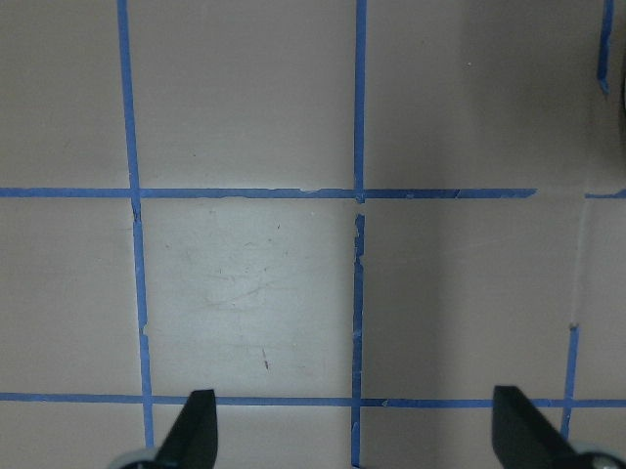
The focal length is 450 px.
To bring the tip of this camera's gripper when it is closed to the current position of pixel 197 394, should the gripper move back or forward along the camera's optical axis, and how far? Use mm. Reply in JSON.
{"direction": "back", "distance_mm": 20}

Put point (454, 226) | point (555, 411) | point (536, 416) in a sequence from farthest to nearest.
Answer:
point (555, 411) > point (454, 226) > point (536, 416)

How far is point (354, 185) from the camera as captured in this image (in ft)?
1.578

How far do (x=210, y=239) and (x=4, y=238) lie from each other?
0.228 metres

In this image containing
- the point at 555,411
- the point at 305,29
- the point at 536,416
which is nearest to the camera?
the point at 536,416

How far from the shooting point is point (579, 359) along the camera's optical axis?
50.8 centimetres

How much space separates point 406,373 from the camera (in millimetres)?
515

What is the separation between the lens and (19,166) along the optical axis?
1.586ft

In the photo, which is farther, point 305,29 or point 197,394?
point 305,29

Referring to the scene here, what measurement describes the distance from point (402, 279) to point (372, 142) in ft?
0.501

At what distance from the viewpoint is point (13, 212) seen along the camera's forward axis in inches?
19.37

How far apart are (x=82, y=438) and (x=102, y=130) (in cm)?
36.0

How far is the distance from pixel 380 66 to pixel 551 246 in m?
0.264

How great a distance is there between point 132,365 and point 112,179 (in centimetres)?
21.3

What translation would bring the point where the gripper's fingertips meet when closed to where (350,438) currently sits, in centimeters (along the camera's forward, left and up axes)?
(37.0, -2.8, -17.9)

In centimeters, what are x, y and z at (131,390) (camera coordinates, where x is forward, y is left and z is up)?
(52.4, 21.3, -17.8)

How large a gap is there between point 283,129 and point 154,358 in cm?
29.6

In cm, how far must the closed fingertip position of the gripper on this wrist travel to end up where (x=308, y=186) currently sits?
34.1

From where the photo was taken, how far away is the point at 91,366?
52.0 centimetres

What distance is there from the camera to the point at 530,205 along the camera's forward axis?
0.481 m

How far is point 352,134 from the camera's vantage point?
472 mm

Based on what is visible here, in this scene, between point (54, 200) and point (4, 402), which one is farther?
point (4, 402)

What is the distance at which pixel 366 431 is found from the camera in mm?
528

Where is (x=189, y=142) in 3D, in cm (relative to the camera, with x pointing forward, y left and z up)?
(47.6, 13.3, 9.9)

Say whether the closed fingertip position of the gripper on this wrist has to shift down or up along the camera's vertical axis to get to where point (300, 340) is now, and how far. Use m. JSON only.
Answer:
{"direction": "down", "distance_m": 0.060}

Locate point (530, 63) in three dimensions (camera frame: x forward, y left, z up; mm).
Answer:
(457, -217, 175)

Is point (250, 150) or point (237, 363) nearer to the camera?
point (250, 150)
